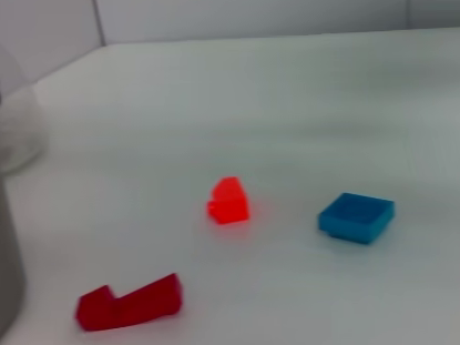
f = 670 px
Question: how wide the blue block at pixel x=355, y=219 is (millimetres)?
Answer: 35 mm

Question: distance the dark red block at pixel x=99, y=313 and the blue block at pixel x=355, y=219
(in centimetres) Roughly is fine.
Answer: 14 cm

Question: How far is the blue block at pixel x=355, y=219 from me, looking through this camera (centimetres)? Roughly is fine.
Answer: 36 cm

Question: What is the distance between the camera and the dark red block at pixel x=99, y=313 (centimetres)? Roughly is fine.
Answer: 31 cm

